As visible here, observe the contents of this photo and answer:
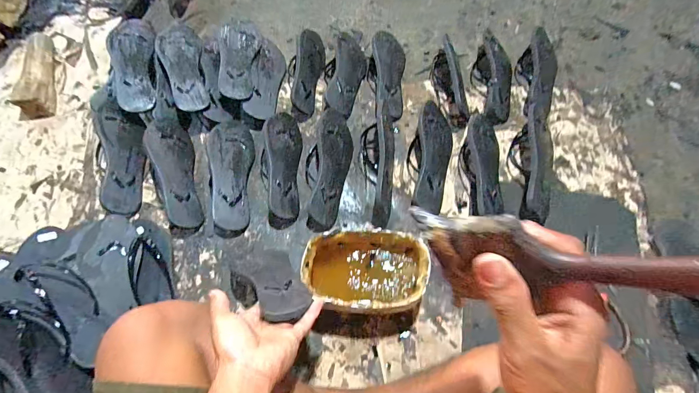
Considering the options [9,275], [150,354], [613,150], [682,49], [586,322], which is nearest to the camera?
[586,322]

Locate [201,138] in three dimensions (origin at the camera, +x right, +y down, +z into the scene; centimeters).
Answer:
(-31.2, -12.4, 74.1)

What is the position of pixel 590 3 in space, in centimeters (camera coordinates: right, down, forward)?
(60.1, -48.1, 87.3)

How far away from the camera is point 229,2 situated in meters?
0.908

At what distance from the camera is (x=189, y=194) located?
0.661m

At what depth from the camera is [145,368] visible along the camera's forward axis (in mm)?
350

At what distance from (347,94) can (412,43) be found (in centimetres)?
25.1

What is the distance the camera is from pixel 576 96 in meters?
0.758

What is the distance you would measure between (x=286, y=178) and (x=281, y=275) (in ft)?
0.703

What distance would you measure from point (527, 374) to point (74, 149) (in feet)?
2.859

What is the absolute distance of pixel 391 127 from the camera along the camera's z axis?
74.6 cm

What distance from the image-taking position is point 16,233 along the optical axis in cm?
64.6

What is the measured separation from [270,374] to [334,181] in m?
0.381

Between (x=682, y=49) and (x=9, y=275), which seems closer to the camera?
(x=9, y=275)

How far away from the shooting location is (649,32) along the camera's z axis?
81.5 centimetres

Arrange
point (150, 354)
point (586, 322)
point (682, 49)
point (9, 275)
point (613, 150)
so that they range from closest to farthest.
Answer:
point (586, 322), point (150, 354), point (9, 275), point (613, 150), point (682, 49)

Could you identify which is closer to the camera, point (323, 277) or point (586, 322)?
point (586, 322)

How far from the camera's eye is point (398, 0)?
0.913 metres

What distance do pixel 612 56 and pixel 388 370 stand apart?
0.848m

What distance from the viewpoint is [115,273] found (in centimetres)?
57.0

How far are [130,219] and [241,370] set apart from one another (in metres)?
0.451

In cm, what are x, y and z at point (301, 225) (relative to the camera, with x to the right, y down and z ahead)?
(-9.2, 5.5, 67.5)

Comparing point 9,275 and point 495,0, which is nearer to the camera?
point 9,275
